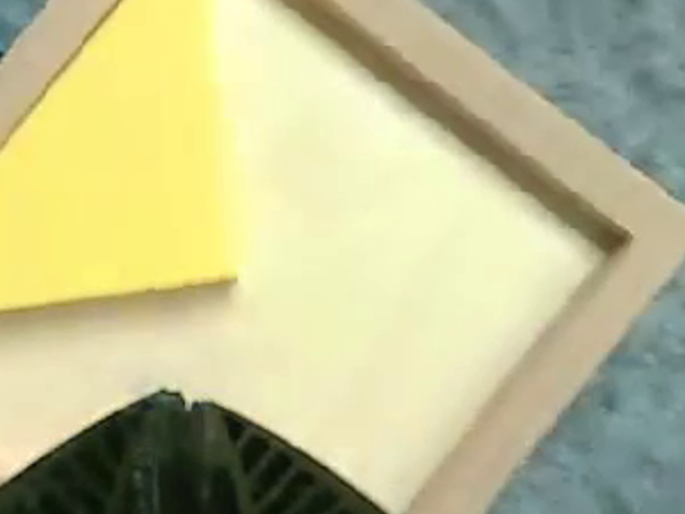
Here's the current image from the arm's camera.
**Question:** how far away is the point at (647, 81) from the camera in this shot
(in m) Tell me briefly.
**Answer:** The point at (647, 81) sits 0.198 m from the camera.

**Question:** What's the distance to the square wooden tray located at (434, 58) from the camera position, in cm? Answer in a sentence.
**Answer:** The z-distance from the camera to the square wooden tray located at (434, 58) is 18.6 cm.

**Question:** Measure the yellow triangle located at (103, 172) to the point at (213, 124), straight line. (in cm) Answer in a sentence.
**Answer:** The segment joining the yellow triangle located at (103, 172) and the point at (213, 124) has a length of 2.1 cm.

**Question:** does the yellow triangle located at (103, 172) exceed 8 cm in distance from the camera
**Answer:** yes

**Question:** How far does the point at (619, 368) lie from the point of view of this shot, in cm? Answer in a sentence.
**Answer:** From the viewpoint of this photo, the point at (619, 368) is 19.8 cm away.

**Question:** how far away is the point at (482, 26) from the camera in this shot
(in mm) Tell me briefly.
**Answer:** The point at (482, 26) is at a depth of 195 mm.

